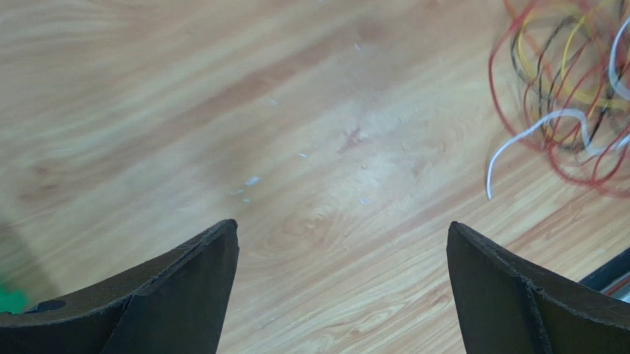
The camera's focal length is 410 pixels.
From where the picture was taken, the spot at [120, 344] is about 0.074 metres away.
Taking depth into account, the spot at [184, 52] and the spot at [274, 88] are 0.059 metres apart.
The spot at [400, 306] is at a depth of 0.308 metres.
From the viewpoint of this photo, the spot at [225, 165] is 0.275 metres away.
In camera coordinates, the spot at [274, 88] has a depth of 0.274 metres.
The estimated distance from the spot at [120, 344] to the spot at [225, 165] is 0.206 metres.
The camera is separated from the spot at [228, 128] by 0.273 metres.
